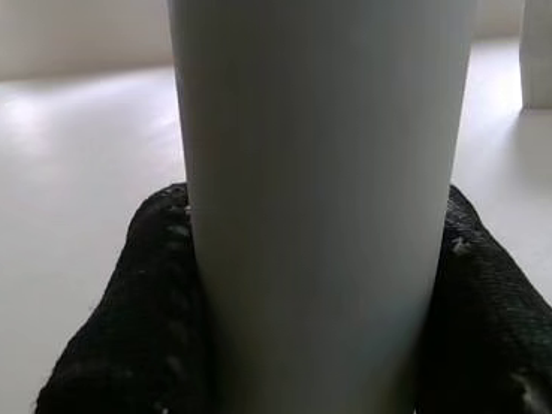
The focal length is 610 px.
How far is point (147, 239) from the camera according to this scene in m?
0.073

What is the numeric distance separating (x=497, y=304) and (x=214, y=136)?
0.034 m

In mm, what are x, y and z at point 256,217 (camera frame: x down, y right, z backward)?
(1, -2, -61)

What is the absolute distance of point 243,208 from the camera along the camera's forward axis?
0.062 metres

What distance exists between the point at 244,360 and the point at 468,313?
0.084 ft

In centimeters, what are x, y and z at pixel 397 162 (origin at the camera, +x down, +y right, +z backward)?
(-0.4, 1.2, -5.9)

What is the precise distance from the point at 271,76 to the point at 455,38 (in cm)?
1.8

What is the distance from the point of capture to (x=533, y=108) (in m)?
0.660

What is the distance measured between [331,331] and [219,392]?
20 millimetres

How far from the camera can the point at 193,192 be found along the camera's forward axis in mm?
67

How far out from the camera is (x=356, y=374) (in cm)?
7.1

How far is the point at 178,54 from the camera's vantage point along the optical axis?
0.200 feet

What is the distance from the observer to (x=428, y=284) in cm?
7.0

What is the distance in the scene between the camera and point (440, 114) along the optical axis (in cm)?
6.0

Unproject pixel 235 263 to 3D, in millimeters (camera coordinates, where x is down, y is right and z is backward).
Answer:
(6, -4, -66)

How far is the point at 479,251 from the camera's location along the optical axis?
71 millimetres
